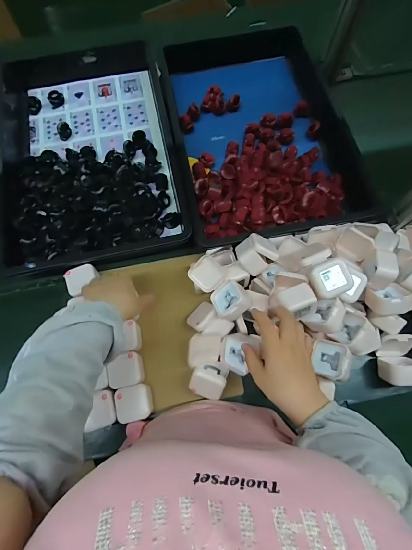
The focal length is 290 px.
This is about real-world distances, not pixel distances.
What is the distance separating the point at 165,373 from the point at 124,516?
39.9 centimetres

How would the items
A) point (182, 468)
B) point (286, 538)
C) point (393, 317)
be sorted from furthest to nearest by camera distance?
1. point (393, 317)
2. point (182, 468)
3. point (286, 538)

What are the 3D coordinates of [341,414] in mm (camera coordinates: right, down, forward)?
(156, 161, 340)

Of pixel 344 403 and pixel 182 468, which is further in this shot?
pixel 344 403

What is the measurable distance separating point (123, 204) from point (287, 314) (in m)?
0.415

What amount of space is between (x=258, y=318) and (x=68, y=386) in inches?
9.75

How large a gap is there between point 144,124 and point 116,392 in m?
0.602

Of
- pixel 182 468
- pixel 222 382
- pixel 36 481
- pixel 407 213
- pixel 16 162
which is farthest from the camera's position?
pixel 16 162

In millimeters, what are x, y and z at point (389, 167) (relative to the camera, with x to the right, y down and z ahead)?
(384, -225, 615)

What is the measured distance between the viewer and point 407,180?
57.9cm

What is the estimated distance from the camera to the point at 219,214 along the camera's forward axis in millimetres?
614

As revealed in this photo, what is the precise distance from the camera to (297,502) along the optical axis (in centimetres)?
19.4

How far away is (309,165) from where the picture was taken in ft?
2.150

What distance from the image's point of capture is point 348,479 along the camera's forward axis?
226mm

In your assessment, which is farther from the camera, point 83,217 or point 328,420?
point 83,217

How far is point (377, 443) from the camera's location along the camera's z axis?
0.322 metres

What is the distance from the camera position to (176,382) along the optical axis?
573 millimetres

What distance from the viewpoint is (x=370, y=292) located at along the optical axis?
0.499 m

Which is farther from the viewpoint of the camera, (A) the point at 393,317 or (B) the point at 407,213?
(B) the point at 407,213

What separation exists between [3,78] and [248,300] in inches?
29.34

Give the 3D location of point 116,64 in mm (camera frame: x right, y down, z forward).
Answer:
(-222, -523, 731)

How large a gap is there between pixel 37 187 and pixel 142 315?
353 mm

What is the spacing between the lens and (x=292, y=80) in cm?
74.7
